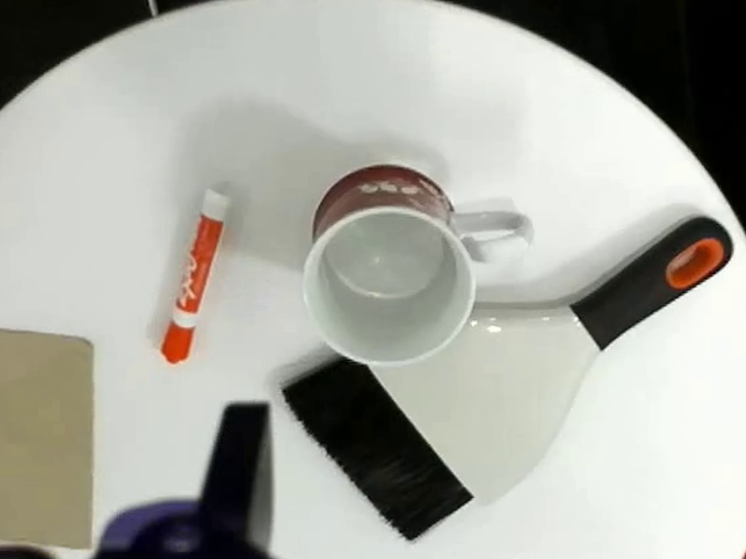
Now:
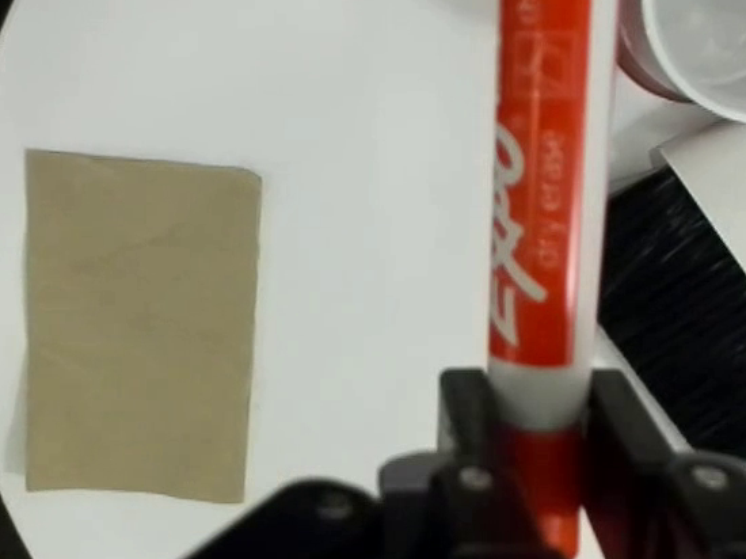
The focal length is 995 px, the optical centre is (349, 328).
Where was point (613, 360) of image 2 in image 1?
[334, 464]
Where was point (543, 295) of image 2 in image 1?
moved
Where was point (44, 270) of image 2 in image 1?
out of view
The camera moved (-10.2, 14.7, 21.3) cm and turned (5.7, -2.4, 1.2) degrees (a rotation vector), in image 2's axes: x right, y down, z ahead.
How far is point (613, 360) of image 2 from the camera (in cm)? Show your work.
Match in image 1: (334, 464)
Lens distortion: small
With the camera's turn undone = (334, 464) rotated by (-5.7, 2.4, -1.2) degrees = (380, 566)
Parallax in x = 380 - 613 = -233 px
Pixels from centre = 380 - 349 = 31 px
Depth = (focal length * move right - pixels from centre * move ahead) / parallax = (995 * (-10.2) - 31 * 21.3) / (-233) = (-10149 - 660.3) / (-233) = -10809.3 / (-233) = 46.4 cm
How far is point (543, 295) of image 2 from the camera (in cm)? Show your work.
Match in image 1: it moved, so can't triangulate
Estimated depth ~ 14.9 cm
